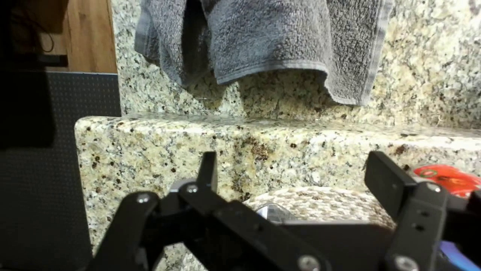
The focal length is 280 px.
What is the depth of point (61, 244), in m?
1.66
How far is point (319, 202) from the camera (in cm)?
33.4
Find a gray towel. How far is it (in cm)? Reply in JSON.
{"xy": [268, 35], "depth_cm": 26.2}
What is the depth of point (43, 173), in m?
1.53
